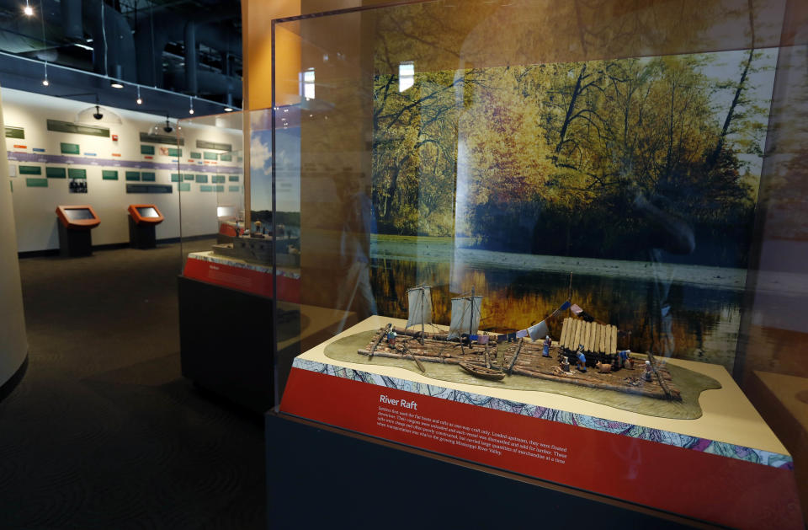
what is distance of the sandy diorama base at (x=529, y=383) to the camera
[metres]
1.534 metres.
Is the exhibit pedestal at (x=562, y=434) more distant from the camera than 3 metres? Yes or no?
No.
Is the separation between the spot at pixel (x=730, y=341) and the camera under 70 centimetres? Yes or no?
No.
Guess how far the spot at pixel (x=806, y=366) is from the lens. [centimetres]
131.4 centimetres.
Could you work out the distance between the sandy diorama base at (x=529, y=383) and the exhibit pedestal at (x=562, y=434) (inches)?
7.0 inches.
